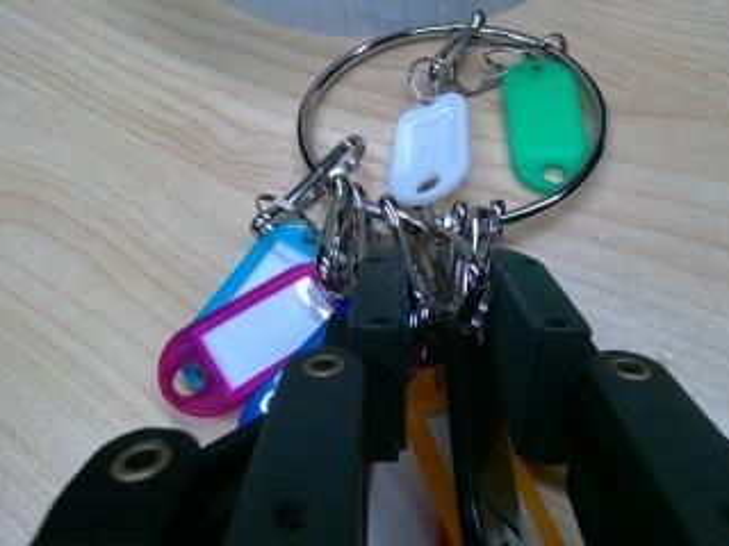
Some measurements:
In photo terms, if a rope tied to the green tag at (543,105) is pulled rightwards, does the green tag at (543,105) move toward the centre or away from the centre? away from the centre
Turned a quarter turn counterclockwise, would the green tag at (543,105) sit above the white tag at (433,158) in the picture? yes
